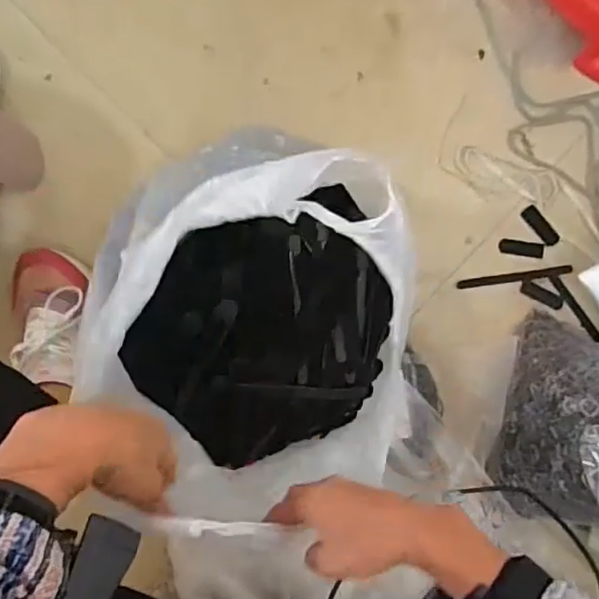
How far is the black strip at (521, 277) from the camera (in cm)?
71.5
